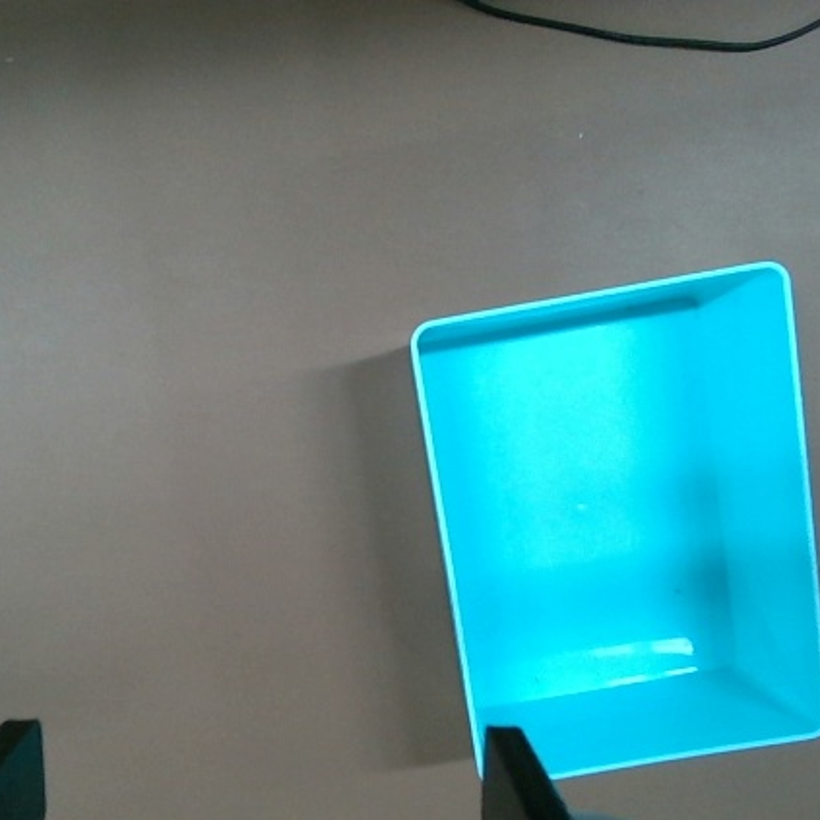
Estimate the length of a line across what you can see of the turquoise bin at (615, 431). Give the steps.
True span ≈ 25.0 cm
Edge pixels: (445, 554), (809, 497)
Span in the image = √((809 - 445)² + (554 - 497)²) = 368 px
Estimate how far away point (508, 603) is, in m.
0.591
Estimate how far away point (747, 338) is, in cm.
51.2
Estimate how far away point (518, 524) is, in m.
0.582
